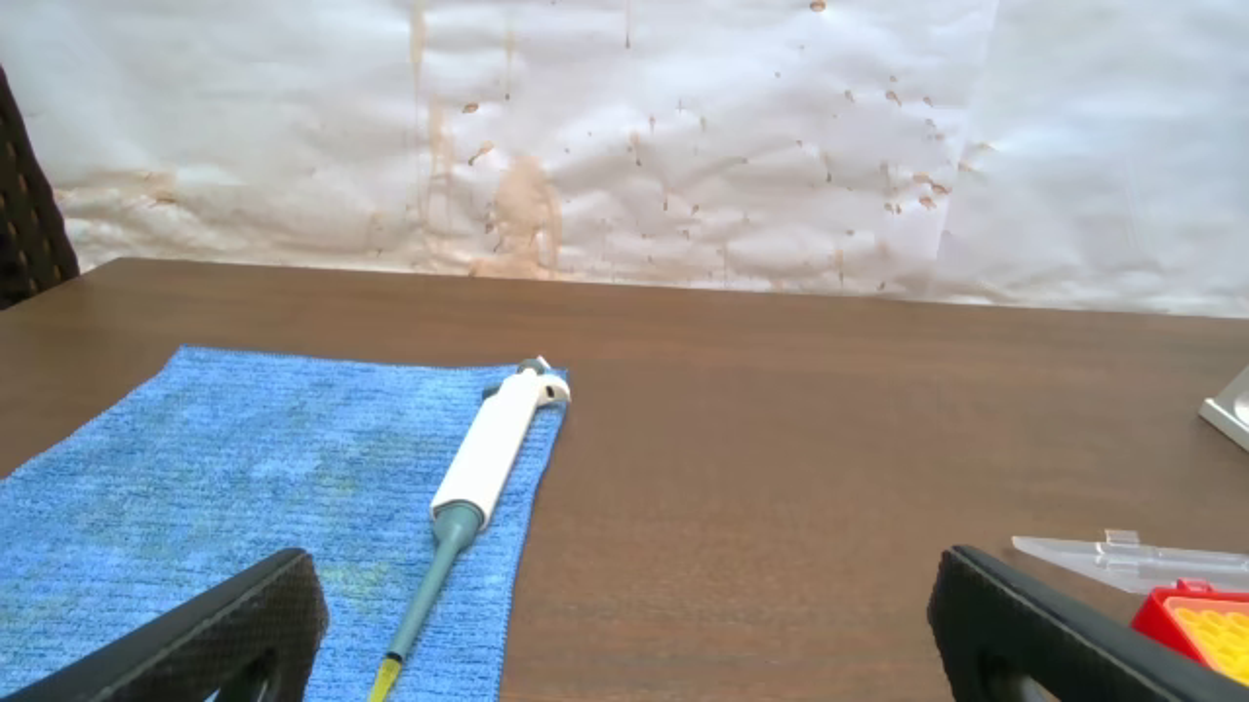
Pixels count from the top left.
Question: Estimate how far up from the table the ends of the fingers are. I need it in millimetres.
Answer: 173 mm.

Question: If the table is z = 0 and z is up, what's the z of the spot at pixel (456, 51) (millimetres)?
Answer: 203 mm.

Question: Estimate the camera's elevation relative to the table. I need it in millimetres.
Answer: 252 mm.

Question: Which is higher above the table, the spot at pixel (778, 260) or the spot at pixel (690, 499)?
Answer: The spot at pixel (778, 260).

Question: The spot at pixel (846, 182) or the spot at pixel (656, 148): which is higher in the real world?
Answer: The spot at pixel (656, 148).

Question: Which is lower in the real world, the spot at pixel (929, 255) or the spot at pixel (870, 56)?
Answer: The spot at pixel (929, 255).

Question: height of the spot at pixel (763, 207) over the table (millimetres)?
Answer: 81 mm.

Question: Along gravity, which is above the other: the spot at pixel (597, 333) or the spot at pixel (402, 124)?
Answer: The spot at pixel (402, 124).

